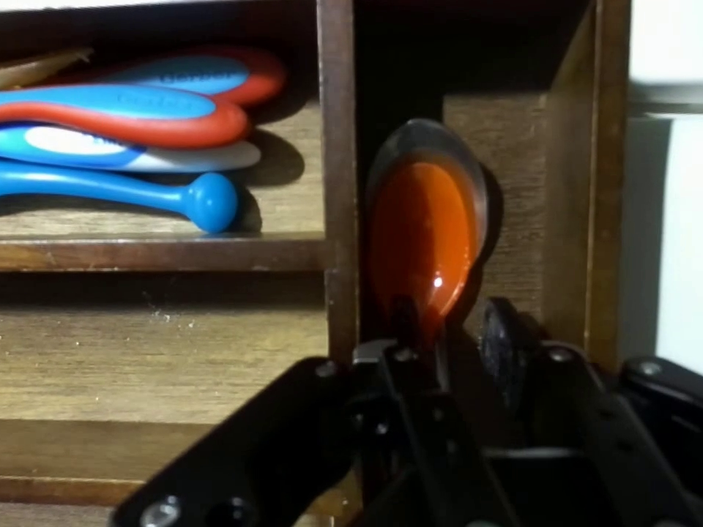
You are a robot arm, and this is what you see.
(1) Which is nearest the camera out of the orange spoon at [423, 226] and the wooden utensil holder at [340, 175]?
Solution: The wooden utensil holder
(2) What depth does the camera see the surface at [415, 452] at? I need it in inches.
Solution: 3 inches
(3) Who is nearer to the camera, the surface at [572, 326] or the surface at [85, 356]?
Solution: The surface at [572, 326]
(4) For my depth test, please say which of the surface at [570, 249] and the surface at [86, 234] is the farther object.
Solution: The surface at [86, 234]
(5) Find the distance between the surface at [17, 386] and the camera. I need it in inches.
Solution: 8 inches
